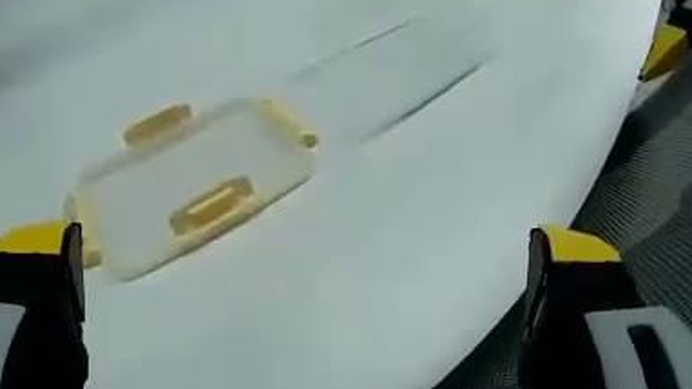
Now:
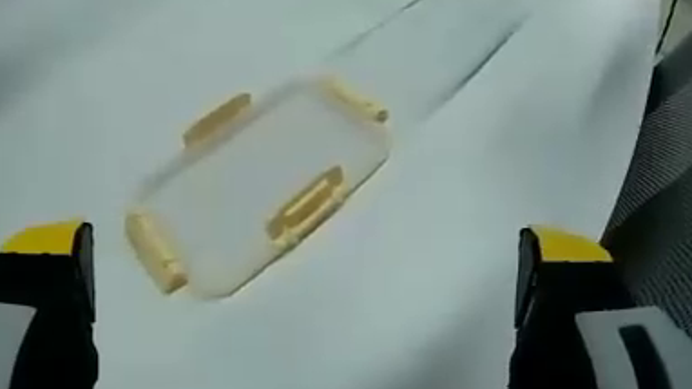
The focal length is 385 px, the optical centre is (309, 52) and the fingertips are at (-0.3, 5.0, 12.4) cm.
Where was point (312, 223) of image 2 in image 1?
[221, 226]
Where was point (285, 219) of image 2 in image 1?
[188, 217]
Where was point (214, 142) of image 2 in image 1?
[159, 145]
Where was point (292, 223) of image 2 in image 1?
[198, 222]
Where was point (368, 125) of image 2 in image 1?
[296, 148]
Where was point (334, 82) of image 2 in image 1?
[272, 105]
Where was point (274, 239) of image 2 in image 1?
[179, 235]
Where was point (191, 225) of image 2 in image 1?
[119, 214]
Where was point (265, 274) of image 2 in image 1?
[172, 265]
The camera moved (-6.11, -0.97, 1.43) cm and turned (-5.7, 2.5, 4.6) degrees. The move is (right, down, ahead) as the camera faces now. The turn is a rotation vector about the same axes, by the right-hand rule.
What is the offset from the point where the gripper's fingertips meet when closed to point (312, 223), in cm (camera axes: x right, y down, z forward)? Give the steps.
In image 1: (221, 226)
Lens distortion: too large to triangulate
Depth by eye ≈ 21.8 cm
Right of the camera ≈ 0.2 cm
Down from the camera ≈ 10.4 cm
Offset = (right, down, depth) - fingertips = (0.2, 10.4, 21.8) - (-0.3, 5.0, 12.4) = (0.5, 5.4, 9.4) cm
Between the fingers? no
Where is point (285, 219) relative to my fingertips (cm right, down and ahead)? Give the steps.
In image 1: (188, 217)
Lens distortion: too large to triangulate
Depth by eye ≈ 20.3 cm
Right of the camera ≈ -1.4 cm
Down from the camera ≈ 9.5 cm
Offset = (right, down, depth) - fingertips = (-1.4, 9.5, 20.3) - (-0.3, 5.0, 12.4) = (-1.1, 4.5, 7.9) cm
Between the fingers? no
